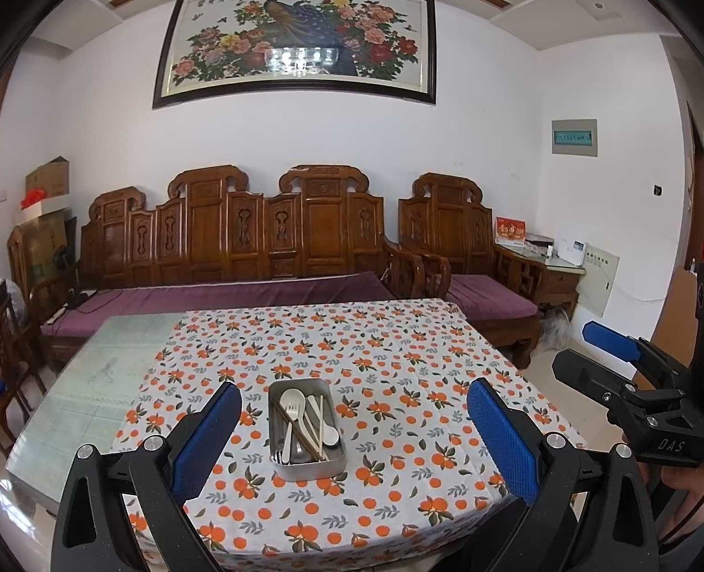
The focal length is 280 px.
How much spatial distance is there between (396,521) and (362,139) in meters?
1.76

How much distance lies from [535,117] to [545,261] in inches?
49.68

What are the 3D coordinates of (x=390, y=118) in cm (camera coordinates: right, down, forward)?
(23.1, -104.4, 152.5)

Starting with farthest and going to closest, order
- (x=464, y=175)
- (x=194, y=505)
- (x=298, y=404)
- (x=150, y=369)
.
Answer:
(x=464, y=175) > (x=150, y=369) > (x=298, y=404) > (x=194, y=505)

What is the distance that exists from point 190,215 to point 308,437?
59.03 inches

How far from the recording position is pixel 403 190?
169.9 centimetres

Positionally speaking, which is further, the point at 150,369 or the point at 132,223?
the point at 132,223

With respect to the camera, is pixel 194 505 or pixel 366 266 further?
pixel 366 266

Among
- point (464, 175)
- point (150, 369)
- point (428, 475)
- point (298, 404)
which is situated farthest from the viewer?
point (464, 175)

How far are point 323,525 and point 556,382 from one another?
1661mm

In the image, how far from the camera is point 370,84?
1411 millimetres

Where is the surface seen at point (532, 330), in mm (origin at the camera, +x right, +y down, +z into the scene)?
(999, 231, 1321)

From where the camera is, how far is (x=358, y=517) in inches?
12.39

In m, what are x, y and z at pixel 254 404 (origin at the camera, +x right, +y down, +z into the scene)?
(-0.207, 0.249, 0.534)

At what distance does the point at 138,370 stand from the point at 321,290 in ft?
3.20

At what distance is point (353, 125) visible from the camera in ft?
4.95

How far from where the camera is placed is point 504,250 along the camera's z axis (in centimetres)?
165.3

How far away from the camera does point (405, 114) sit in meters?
1.53

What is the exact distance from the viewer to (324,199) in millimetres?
1584

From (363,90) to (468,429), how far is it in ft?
5.79

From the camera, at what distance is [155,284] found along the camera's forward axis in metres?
1.43

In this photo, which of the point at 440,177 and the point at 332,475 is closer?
the point at 332,475

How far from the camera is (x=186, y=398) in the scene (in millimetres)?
519
